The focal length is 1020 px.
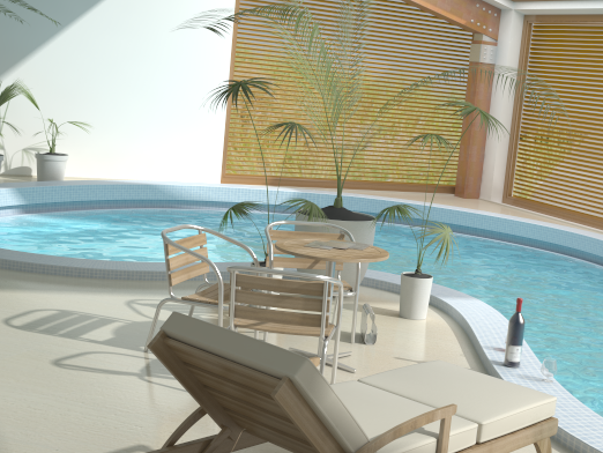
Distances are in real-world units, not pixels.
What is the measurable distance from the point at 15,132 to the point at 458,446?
1091 cm

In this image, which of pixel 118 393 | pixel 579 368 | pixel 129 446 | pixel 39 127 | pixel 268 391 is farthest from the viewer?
pixel 39 127

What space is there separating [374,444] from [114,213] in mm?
10039

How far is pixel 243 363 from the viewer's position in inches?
137

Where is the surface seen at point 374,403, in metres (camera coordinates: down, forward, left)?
(0.74, 4.25, -0.31)

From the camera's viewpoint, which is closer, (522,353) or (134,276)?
(522,353)

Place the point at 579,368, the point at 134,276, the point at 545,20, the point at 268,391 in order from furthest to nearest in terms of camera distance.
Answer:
1. the point at 545,20
2. the point at 134,276
3. the point at 579,368
4. the point at 268,391

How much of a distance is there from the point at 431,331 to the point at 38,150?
810cm

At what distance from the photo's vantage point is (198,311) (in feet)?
24.4

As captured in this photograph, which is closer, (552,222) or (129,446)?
(129,446)

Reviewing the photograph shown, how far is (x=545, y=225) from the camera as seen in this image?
1332 cm

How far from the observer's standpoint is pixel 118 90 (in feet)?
46.8

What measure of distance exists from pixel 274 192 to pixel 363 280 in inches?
228

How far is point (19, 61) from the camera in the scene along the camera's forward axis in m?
13.7

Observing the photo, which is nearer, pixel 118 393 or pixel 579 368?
pixel 118 393

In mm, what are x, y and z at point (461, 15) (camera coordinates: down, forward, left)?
(-3288, 15782, -2490)

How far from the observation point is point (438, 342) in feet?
23.3

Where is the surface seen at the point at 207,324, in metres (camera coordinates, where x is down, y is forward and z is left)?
(0.34, 3.66, 0.33)

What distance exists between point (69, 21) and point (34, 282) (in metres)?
6.79

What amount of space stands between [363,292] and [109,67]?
6.96 m

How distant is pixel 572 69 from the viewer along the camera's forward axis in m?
15.1

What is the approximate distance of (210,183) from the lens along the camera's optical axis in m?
14.5

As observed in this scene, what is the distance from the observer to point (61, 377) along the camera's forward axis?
18.8 feet
